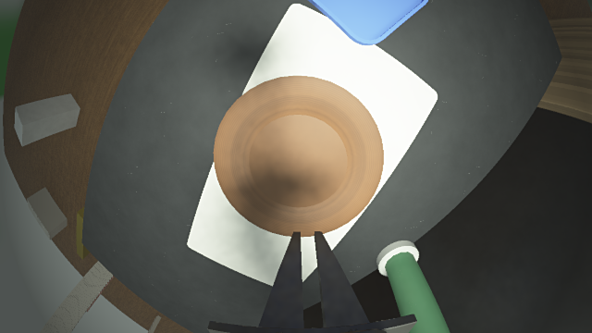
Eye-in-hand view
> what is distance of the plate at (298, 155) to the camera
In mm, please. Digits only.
319
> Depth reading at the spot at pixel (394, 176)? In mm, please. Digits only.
328
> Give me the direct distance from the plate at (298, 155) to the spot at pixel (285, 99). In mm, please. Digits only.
85
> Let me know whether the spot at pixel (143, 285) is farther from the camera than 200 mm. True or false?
True.
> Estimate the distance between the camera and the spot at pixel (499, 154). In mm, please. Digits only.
300
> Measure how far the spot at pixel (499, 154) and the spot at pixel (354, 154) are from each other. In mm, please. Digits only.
327
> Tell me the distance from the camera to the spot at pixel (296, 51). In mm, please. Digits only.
269
